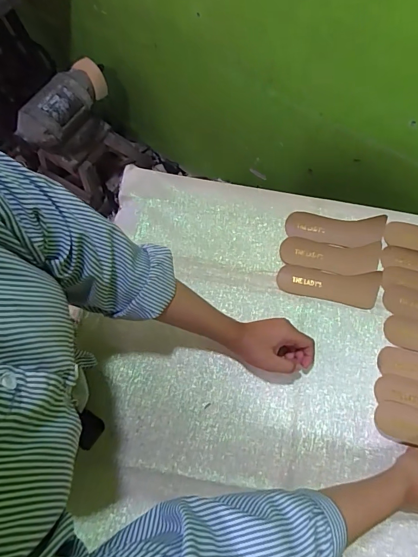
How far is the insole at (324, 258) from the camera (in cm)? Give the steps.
Endpoints: (279, 253), (379, 259)
Actual size ≈ 15.7 cm
Apparent size = √((379 − 279)² + (259 − 253)²) = 100 px
Focal length ≈ 390 px
Distance = focal length × actual size / apparent size = 390 × 15.7 / 100 = 61.2 cm
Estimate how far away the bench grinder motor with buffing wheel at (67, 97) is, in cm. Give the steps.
Endpoints: (100, 67), (25, 142)
Actual size ≈ 29.1 cm
Apparent size = √((100 − 25)² + (142 − 67)²) = 106 px
Distance = focal length × actual size / apparent size = 390 × 29.1 / 106 = 107.1 cm
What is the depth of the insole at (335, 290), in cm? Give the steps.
Endpoints: (276, 282), (379, 290)
Actual size ≈ 15.8 cm
Apparent size = √((379 − 276)² + (290 − 282)²) = 103 px
Distance = focal length × actual size / apparent size = 390 × 15.8 / 103 = 59.8 cm
